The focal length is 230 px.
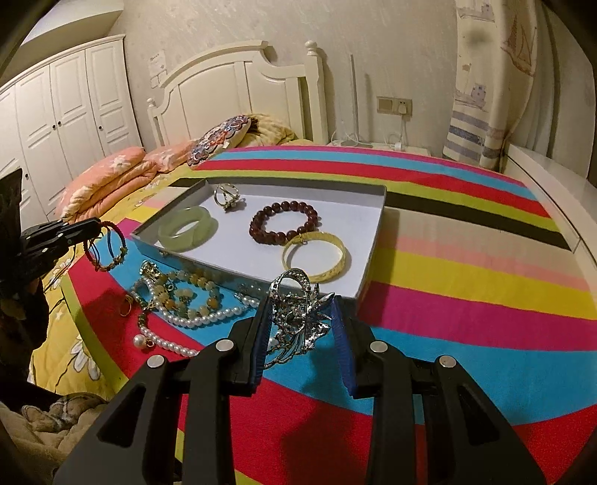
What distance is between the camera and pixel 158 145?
5.522ft

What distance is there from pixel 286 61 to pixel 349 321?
133.1cm

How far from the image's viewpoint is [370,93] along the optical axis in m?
0.90

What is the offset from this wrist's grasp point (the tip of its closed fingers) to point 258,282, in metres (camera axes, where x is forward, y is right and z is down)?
(0.038, -0.032, -0.010)

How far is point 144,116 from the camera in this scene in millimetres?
1607

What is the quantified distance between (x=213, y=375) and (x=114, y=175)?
140.9 cm

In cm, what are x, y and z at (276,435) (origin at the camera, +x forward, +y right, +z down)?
(10.3, -1.4, 11.3)

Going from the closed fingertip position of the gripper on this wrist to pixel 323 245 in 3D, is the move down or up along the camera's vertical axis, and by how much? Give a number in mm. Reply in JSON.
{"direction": "up", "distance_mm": 38}

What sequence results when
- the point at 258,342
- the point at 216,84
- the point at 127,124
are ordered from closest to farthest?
the point at 258,342 → the point at 216,84 → the point at 127,124

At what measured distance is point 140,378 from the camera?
5.4cm

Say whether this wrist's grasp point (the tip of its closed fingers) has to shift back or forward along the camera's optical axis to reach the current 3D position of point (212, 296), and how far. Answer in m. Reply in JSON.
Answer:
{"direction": "forward", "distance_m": 0.062}

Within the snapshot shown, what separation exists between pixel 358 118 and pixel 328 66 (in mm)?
321

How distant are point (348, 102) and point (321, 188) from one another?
0.97 meters

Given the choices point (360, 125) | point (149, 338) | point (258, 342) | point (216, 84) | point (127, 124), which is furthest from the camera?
point (127, 124)

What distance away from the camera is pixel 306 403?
11.9 cm

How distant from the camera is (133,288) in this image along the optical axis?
0.682ft

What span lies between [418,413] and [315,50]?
1.29m

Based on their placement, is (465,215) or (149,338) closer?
(149,338)

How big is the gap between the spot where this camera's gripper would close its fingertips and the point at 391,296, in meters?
0.09

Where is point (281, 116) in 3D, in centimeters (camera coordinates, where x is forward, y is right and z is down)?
(113.5, -10.5, -72.4)

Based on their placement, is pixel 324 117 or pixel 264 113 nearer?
pixel 324 117

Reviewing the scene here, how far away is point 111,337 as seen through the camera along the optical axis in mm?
161

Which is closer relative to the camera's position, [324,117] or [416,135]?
[416,135]

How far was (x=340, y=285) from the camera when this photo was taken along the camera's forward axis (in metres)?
0.19

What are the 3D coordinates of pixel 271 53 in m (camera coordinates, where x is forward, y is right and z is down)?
(0.928, -0.161, -1.063)

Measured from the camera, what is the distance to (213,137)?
945 millimetres

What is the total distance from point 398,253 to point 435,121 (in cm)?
102.8
